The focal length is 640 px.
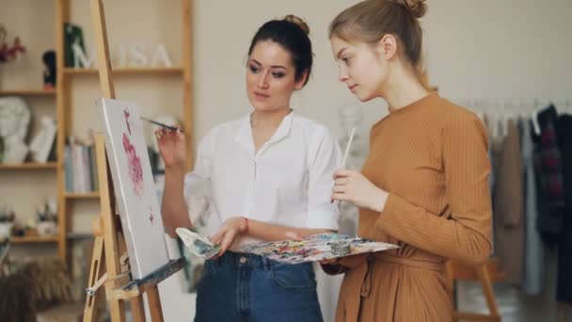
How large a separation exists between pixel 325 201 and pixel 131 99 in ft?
9.29

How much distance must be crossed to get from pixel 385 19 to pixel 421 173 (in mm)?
351

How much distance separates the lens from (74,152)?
13.0ft

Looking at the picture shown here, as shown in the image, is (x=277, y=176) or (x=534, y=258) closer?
(x=277, y=176)

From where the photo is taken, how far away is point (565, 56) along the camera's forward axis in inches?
164

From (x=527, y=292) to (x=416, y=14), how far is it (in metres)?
2.73

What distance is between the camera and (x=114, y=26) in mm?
4207

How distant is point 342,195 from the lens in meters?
1.37

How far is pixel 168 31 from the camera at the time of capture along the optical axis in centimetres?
421

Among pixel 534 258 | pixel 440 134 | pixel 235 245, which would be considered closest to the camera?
pixel 440 134

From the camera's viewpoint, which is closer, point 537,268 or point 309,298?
point 309,298

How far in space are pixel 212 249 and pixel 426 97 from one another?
58 centimetres

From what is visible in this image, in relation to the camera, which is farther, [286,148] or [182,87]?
[182,87]

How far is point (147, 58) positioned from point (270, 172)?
2723mm

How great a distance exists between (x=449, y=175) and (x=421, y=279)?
0.24 meters

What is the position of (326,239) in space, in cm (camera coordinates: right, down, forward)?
(9, 17, 138)

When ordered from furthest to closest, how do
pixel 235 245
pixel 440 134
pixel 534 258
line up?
1. pixel 534 258
2. pixel 235 245
3. pixel 440 134

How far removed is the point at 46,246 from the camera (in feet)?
13.9

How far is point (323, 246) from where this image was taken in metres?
1.36

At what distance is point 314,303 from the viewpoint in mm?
1605

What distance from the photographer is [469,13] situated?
419 cm

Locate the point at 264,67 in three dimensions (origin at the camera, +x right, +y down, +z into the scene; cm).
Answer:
(-6, -24, 168)

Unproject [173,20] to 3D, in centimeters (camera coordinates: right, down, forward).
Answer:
(-74, -92, 421)
